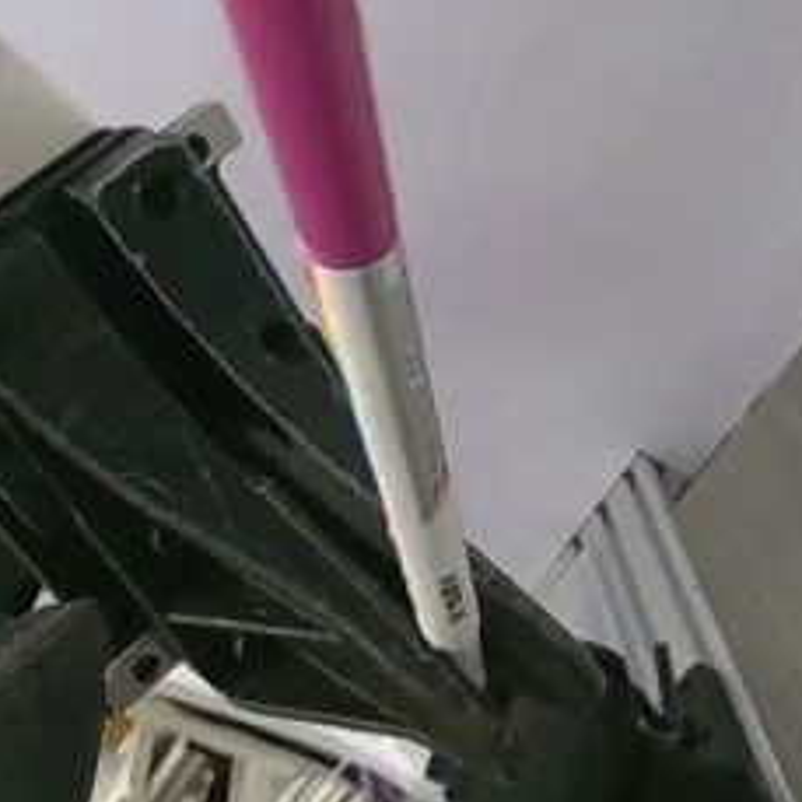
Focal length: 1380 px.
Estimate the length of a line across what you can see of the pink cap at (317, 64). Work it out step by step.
Physical span: about 1.1 cm
Endpoints: (249, 77), (366, 56)
Span in the image = sqrt((366 - 249)^2 + (77 - 56)^2) = 119 px
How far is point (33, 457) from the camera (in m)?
0.241
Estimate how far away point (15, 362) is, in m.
0.225
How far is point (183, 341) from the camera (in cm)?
24.2
